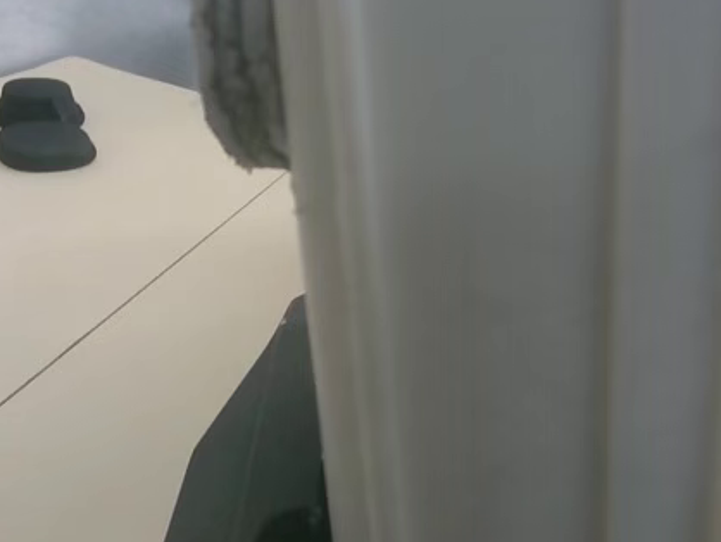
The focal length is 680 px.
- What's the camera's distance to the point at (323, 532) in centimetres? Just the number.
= 6.1
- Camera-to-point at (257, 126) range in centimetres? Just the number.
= 6.2
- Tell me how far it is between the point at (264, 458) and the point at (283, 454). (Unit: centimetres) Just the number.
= 0.2
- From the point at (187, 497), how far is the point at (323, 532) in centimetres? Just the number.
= 1.3
